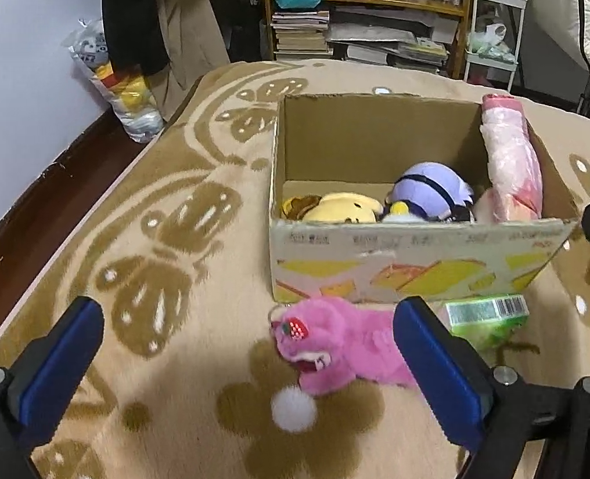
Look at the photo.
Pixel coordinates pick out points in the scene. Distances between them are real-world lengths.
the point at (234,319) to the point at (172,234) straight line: 11.8 cm
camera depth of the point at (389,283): 26.9 cm
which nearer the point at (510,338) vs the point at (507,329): the point at (507,329)
